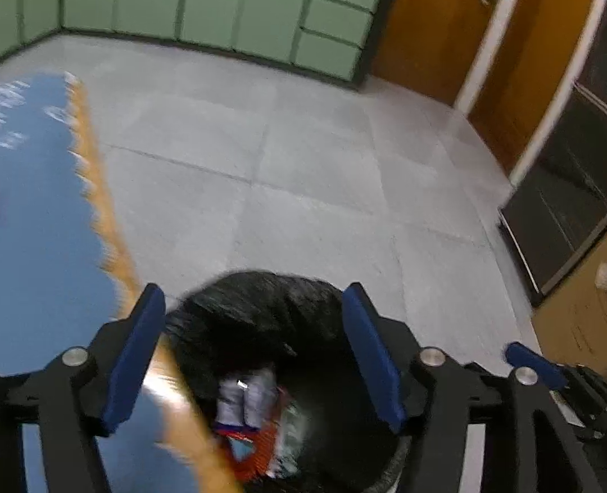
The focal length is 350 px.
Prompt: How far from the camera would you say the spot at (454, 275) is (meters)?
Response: 1.103

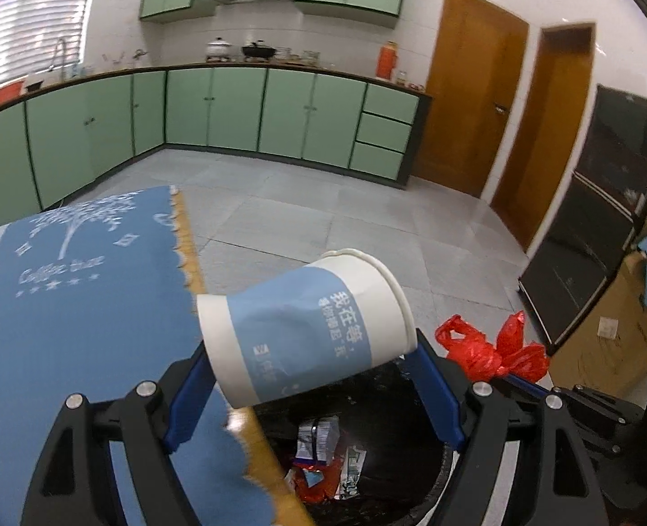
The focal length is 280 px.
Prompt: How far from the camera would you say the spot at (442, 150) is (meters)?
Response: 2.328

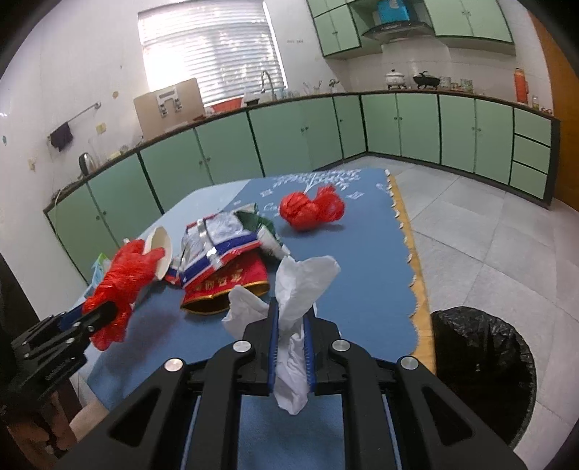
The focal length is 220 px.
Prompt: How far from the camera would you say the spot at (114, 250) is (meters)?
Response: 1.313

